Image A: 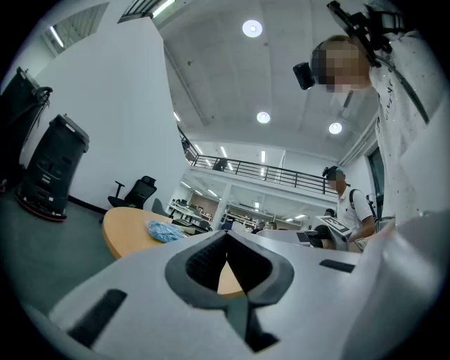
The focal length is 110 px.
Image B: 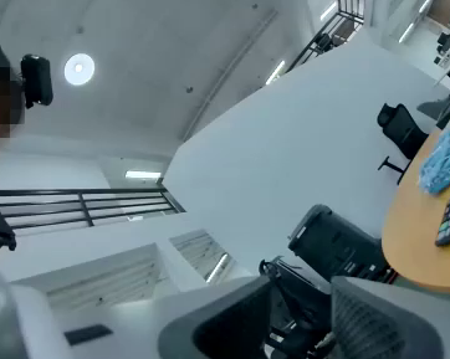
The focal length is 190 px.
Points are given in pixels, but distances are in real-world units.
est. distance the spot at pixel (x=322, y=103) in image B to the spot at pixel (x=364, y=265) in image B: 203 cm
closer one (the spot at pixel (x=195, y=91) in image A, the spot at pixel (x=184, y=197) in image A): The spot at pixel (x=195, y=91) in image A
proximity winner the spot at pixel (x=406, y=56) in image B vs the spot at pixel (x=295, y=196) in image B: The spot at pixel (x=295, y=196) in image B
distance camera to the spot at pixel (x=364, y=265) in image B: 127 cm
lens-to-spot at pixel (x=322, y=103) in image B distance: 215 cm
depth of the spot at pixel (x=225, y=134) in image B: 290 cm
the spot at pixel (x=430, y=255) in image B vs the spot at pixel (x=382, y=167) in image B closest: The spot at pixel (x=430, y=255) in image B
